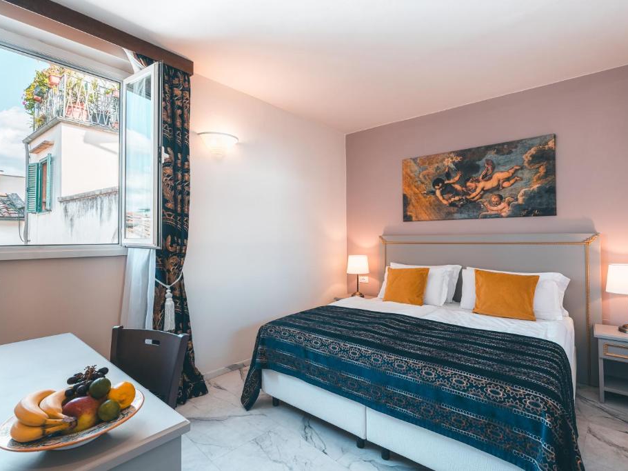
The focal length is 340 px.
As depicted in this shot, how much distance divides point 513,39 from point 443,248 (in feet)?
6.53

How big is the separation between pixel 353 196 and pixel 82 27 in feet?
10.5

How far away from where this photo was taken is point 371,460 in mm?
1988

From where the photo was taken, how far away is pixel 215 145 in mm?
2985

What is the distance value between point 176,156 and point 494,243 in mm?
3030

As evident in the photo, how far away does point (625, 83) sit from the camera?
2.82 m

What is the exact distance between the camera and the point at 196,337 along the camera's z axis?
115 inches

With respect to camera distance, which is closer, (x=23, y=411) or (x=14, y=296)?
(x=23, y=411)

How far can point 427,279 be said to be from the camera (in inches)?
135

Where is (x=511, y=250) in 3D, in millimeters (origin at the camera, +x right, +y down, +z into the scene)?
(1920, 146, 3288)

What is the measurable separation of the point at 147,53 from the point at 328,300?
3.17m

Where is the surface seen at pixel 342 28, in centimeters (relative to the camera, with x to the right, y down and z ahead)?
(20, -141, 232)

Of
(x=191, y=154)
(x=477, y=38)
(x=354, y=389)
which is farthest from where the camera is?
(x=191, y=154)

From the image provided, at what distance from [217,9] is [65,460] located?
2.35 m

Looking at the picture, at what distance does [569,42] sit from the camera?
2476 millimetres

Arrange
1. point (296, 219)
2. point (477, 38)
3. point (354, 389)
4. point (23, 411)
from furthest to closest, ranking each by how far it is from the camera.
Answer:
point (296, 219) → point (477, 38) → point (354, 389) → point (23, 411)

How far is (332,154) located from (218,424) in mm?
3278

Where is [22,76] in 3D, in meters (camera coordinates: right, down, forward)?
(-1.90, -1.04, 2.23)

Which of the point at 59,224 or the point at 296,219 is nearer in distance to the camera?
the point at 59,224

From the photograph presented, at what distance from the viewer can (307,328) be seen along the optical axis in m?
2.42

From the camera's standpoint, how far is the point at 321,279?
166 inches

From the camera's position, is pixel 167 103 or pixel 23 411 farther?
pixel 167 103

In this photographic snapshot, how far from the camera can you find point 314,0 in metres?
2.04
